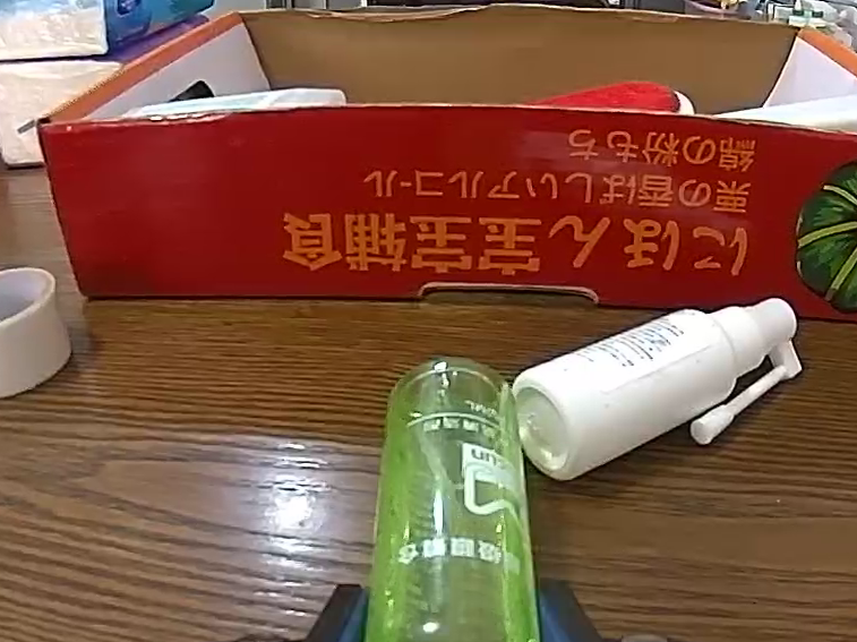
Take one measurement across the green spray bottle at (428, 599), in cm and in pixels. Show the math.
True size: about 2.5 cm
Opposite edges: (370, 599), (534, 599)
Size in the image = 534 - 370 = 164 px
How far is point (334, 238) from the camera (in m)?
0.273
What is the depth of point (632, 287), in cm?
27.5
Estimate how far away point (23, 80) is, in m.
0.407
